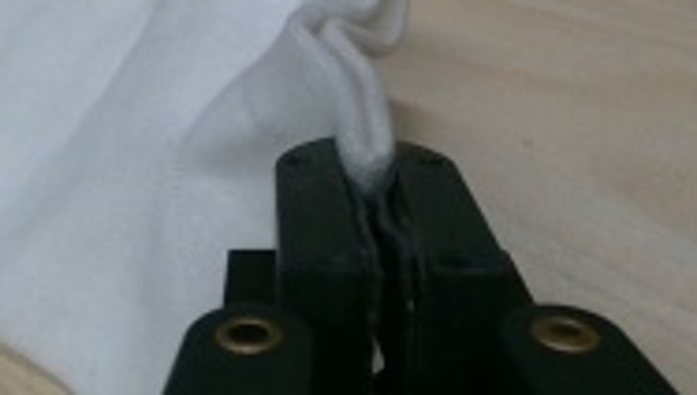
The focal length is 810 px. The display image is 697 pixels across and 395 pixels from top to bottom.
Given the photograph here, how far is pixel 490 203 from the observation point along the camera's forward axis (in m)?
0.140

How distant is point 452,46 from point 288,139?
0.051m

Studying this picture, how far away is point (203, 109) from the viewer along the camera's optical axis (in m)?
0.140

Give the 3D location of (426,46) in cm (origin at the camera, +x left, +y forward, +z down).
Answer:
(-1.5, 15.7, -2.9)

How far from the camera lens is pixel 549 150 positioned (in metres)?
0.143

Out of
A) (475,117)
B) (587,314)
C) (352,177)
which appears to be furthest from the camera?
(475,117)

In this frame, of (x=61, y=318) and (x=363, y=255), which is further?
(x=61, y=318)

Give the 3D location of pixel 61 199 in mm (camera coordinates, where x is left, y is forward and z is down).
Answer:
(51, 140, 0)

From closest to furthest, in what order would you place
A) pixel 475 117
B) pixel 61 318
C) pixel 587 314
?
pixel 587 314 < pixel 61 318 < pixel 475 117

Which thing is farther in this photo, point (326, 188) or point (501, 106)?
point (501, 106)

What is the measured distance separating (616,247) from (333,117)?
0.054 m

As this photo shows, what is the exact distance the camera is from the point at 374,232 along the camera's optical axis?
0.292 feet

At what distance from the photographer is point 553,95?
148mm

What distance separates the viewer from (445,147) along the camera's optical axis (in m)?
0.146

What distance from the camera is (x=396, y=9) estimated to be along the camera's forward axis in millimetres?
127

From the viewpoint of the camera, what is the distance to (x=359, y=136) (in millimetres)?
101

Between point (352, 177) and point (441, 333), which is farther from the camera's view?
point (352, 177)

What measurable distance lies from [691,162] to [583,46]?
1.15 inches

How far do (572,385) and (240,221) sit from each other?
0.224 feet

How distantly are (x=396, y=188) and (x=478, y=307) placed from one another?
0.071 ft

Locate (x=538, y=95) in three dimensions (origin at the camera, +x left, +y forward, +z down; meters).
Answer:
(-0.034, 0.149, -0.019)

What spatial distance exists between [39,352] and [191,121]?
0.153ft

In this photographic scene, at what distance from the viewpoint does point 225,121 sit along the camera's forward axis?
0.430 ft
